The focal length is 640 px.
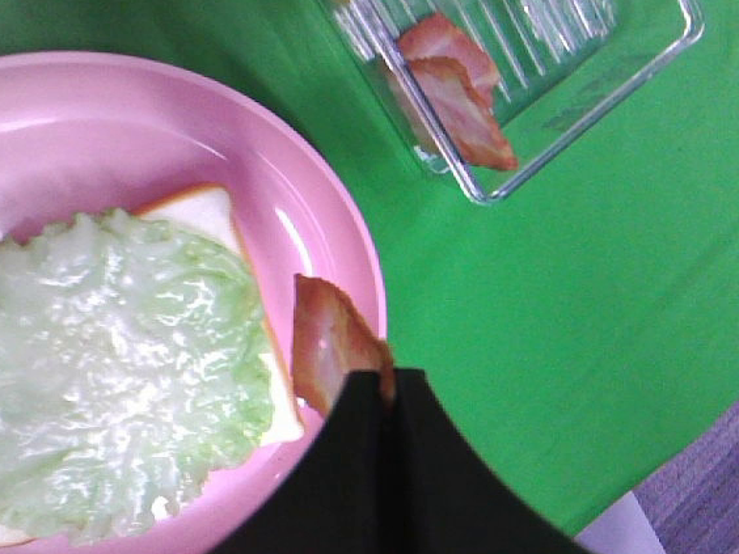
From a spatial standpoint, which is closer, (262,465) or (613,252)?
(262,465)

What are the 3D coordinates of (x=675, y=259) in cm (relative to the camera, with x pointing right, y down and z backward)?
(16.9, -1.0, -35.7)

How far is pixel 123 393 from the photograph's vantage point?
0.23m

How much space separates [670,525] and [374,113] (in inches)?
56.11

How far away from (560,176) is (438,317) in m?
0.09

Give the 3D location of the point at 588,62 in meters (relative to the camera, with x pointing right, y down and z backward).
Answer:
(0.108, -0.106, -0.314)

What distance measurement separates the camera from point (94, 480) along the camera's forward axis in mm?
231

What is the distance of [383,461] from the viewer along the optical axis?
0.333 feet

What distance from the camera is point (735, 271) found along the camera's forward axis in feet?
1.24

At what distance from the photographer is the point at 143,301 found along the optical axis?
0.22m

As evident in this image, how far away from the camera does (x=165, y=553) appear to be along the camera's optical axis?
258 mm

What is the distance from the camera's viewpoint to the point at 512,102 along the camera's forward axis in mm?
303

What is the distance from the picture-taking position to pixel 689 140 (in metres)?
0.35

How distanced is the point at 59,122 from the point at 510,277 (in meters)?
0.21

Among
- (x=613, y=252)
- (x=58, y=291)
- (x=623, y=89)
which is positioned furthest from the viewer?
(x=613, y=252)

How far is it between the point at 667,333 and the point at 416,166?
183 mm

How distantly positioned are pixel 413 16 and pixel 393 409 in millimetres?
222

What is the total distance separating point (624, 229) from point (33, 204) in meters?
0.28

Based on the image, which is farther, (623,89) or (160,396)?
(623,89)

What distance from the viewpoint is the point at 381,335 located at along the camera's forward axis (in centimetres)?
25.9

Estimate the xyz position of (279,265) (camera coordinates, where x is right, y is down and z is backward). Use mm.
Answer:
(-36, -5, -259)

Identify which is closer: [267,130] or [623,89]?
[267,130]

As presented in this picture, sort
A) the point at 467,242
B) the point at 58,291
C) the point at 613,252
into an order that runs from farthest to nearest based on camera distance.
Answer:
the point at 613,252 → the point at 467,242 → the point at 58,291
